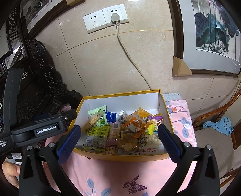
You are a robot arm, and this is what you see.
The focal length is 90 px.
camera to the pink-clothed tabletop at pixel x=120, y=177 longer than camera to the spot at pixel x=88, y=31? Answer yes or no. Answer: no
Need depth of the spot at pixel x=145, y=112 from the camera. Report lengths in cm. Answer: 35.1 centimetres
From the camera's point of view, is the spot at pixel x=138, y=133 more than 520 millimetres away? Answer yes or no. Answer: no
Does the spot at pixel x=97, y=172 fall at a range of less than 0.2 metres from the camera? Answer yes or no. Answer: no
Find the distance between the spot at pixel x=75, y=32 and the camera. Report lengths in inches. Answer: 11.6 inches
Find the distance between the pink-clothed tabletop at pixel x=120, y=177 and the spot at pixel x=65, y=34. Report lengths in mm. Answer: 619 millimetres
